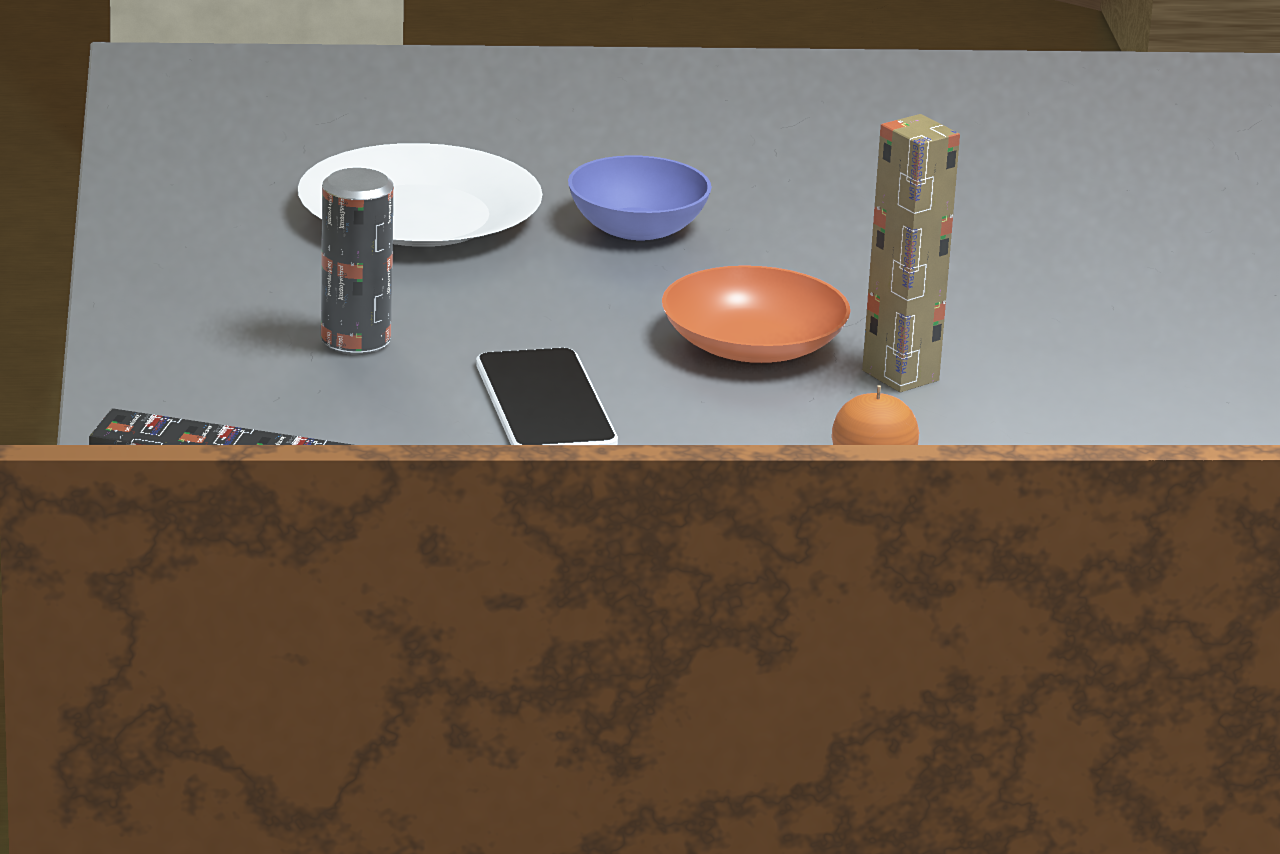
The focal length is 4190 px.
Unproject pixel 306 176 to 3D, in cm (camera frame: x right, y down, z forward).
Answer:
(-27.0, -20.3, 339.6)

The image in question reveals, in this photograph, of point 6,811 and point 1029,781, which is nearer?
point 1029,781

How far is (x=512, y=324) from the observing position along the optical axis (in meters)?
3.22

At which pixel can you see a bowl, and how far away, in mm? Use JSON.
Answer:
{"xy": [639, 195], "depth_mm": 3420}

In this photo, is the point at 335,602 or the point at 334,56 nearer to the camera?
the point at 335,602

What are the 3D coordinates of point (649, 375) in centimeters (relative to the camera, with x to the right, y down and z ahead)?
(0.7, -3.9, 314.7)

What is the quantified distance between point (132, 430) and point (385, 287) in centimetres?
27.7

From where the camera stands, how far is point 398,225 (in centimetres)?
336.3

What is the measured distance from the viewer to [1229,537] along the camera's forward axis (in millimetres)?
2534

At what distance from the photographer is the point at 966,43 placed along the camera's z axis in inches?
234.19

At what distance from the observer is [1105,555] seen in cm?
253.2

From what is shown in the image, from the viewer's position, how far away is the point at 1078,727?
8.484ft

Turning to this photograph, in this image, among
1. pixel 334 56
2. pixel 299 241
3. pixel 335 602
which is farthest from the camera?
pixel 334 56

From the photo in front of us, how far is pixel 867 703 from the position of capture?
2565 mm

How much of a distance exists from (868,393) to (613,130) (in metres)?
0.53

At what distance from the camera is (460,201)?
3.41 meters

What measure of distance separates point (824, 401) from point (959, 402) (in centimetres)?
10.1

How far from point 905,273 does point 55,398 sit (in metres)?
1.93
